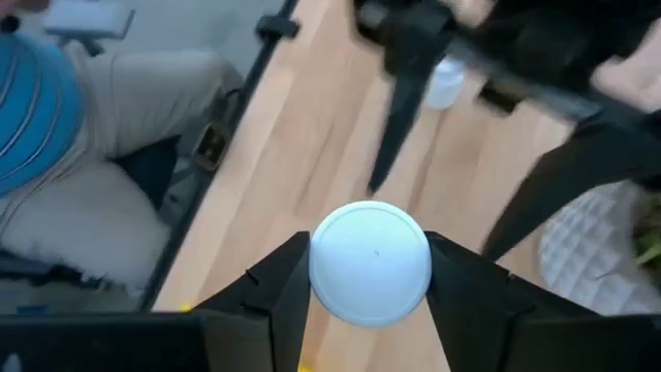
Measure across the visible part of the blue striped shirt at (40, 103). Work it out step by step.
Real size ~ 27.2 cm
Edges: (40, 43), (40, 174)
Apparent size = 174 - 43 = 131 px
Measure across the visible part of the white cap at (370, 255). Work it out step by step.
Real size ~ 3.4 cm
Edges: (370, 200), (370, 326)
Apparent size = 326 - 200 = 126 px
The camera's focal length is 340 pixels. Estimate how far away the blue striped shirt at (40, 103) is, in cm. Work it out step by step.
Depth = focal length * real size / apparent size = 340 * 27.2 / 131 = 70.6 cm
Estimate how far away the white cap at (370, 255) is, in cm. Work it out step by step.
Depth = focal length * real size / apparent size = 340 * 3.4 / 126 = 9.2 cm
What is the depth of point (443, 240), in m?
0.097
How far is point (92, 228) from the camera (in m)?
0.690
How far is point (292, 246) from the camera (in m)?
0.092
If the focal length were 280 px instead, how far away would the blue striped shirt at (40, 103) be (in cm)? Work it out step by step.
Depth = focal length * real size / apparent size = 280 * 27.2 / 131 = 58.1 cm
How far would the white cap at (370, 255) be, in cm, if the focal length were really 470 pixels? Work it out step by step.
Depth = focal length * real size / apparent size = 470 * 3.4 / 126 = 12.7 cm
